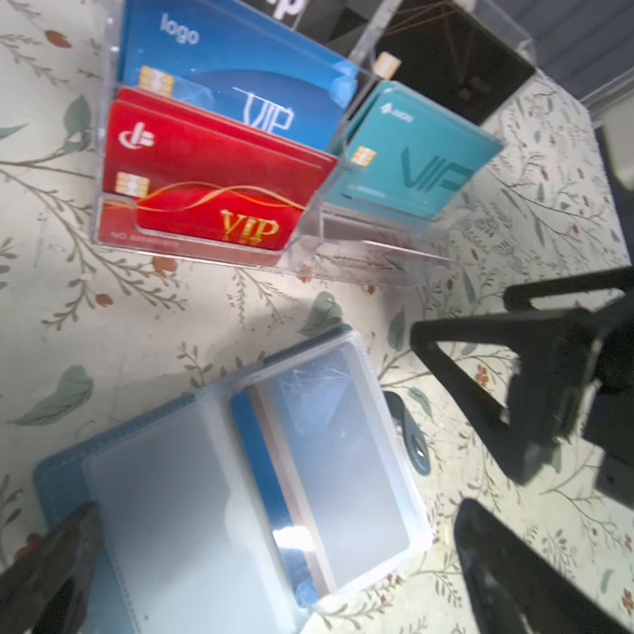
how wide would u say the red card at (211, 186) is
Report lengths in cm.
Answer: That'd be about 4.8 centimeters.
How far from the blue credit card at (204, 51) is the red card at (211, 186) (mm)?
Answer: I get 42 millimeters.
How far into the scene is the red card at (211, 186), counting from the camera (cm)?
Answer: Roughly 14.5 centimeters from the viewpoint.
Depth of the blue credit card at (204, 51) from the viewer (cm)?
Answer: Around 12.2 centimeters.
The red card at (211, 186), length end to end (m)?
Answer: My estimate is 0.083 meters.
